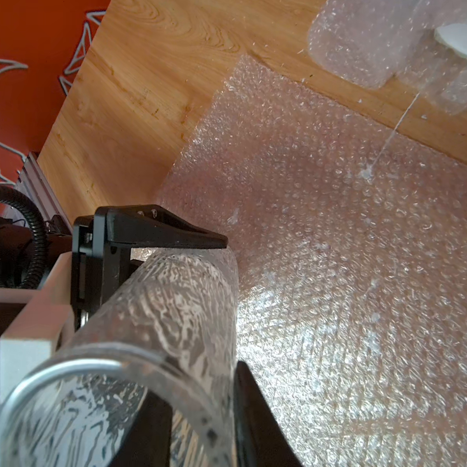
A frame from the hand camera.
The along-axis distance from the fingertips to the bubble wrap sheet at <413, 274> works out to 12.1cm.
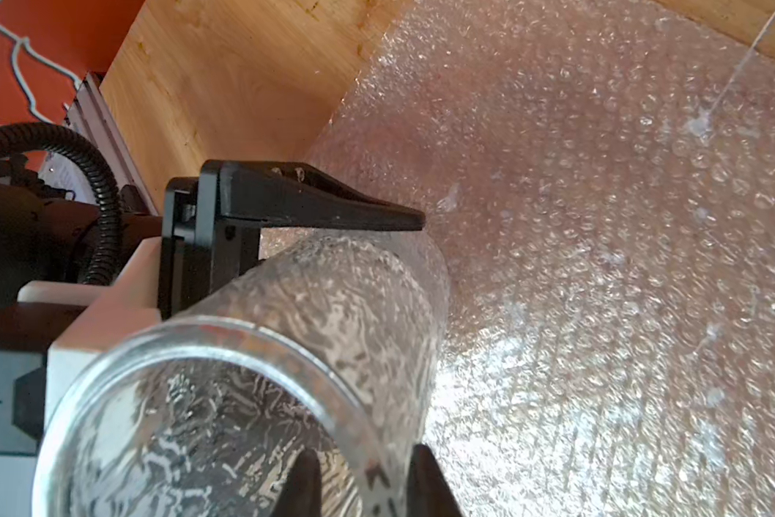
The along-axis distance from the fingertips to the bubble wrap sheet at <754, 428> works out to 9.3cm.
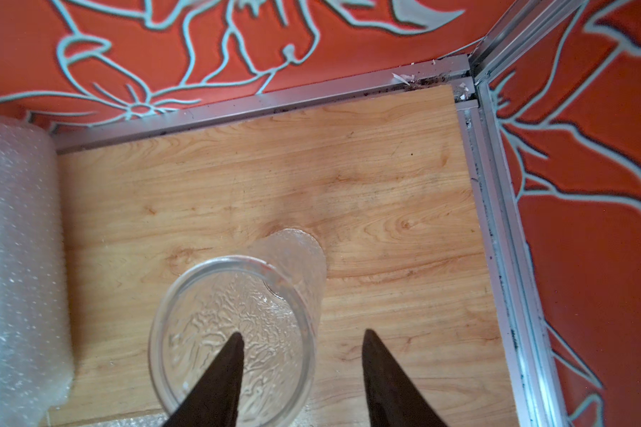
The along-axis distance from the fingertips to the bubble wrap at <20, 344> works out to 9.2cm.
